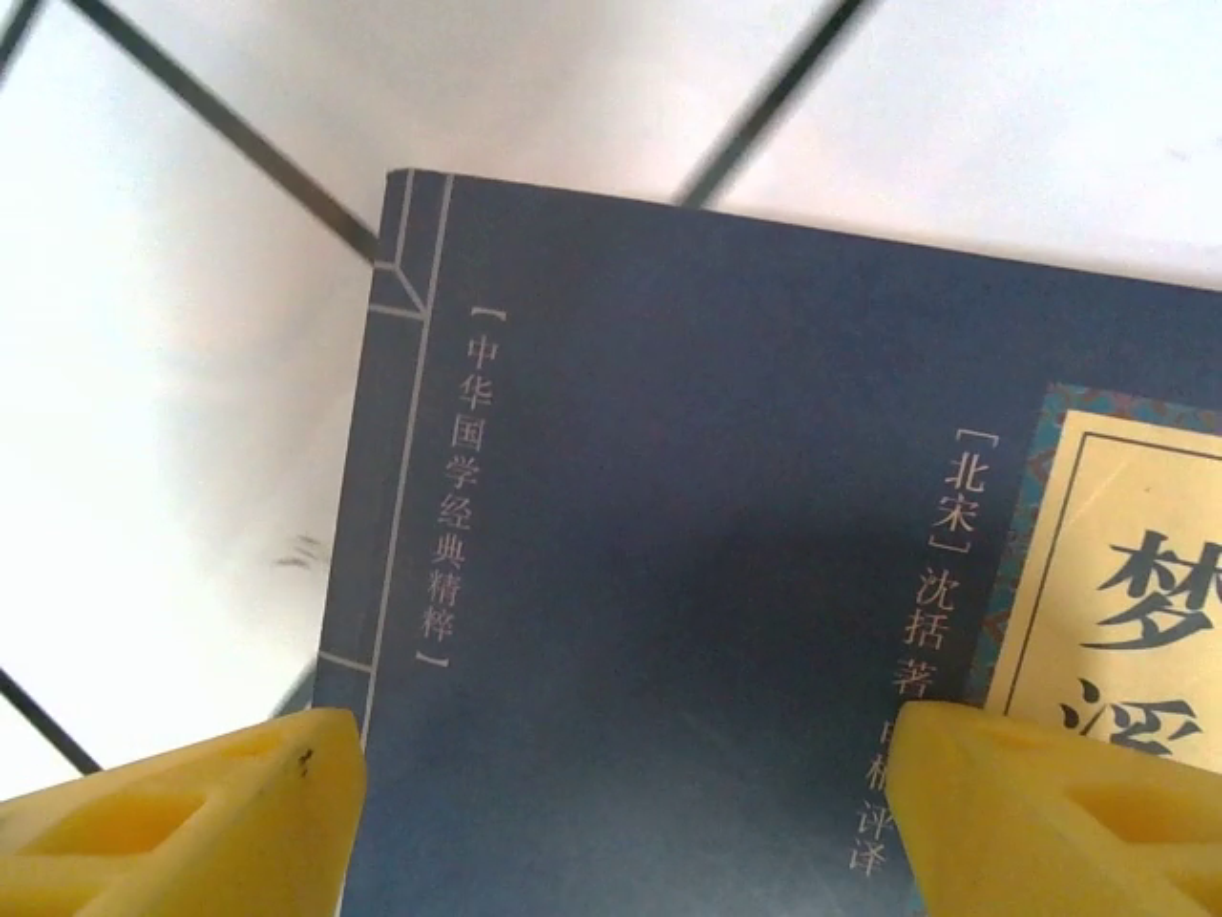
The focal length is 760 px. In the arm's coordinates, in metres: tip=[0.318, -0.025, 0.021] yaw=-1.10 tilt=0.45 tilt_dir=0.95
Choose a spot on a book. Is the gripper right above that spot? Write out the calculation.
Book: pixel (697, 478)
Where the gripper would land: (638, 721)
Error right in the image ≈ 0.009 m
Error up in the image ≈ 0.033 m
Image right, in the arm's axes = (cos(yaw), sin(yaw)) = (cos(-1.10), sin(-1.10)) = (0.454, -0.891)
Image up, in the arm's axes = (-sin(yaw), cos(yaw)) = (0.891, 0.454)
Move = error right × image right + error up × image up = 0.009 × (0.454, -0.891) + 0.033 × (0.891, 0.454) = (0.033, 0.007) m
Goal = tip + move = (0.318, -0.025) + (0.033, 0.007) = (0.351, -0.018) m
Length of the move = √(0.033² + 0.007²) = 0.034 m
Lined up (within 0.02 m)? 0.034 ≥ 0.02, so no
